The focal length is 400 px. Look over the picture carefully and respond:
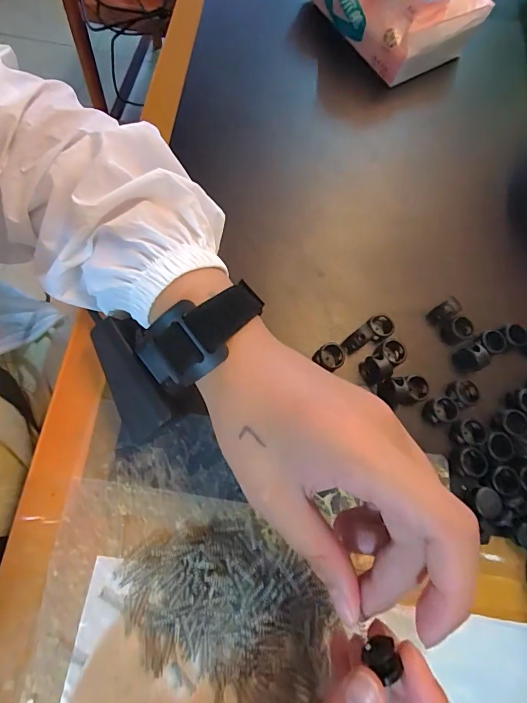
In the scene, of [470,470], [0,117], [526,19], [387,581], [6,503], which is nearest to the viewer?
[387,581]

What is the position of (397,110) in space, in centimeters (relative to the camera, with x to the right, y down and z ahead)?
(12.3, -22.4, 34.3)

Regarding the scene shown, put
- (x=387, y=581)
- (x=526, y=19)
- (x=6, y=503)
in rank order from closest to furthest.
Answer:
(x=387, y=581), (x=6, y=503), (x=526, y=19)

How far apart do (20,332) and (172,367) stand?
0.268m

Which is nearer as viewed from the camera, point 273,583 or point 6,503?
point 273,583

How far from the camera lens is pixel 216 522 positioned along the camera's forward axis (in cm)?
24.4

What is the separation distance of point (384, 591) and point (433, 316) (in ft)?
0.582

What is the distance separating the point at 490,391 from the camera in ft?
0.951

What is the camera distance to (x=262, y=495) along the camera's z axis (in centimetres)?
18.5

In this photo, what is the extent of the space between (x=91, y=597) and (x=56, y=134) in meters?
0.259

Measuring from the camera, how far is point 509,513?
258 millimetres

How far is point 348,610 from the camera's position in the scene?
187mm

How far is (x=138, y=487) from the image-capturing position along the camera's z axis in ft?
0.789

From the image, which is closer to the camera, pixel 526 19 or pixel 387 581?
pixel 387 581

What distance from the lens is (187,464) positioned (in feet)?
0.812

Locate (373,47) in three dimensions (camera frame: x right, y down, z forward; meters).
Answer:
(0.097, -0.268, 0.317)

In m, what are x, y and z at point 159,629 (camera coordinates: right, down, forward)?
(-0.054, 0.136, 0.227)

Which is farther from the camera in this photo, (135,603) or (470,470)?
(470,470)

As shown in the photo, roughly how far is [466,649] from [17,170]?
1.193 ft

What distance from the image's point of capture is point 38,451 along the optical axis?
0.779 ft

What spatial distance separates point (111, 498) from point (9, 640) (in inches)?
2.91

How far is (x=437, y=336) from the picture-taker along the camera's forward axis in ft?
0.979
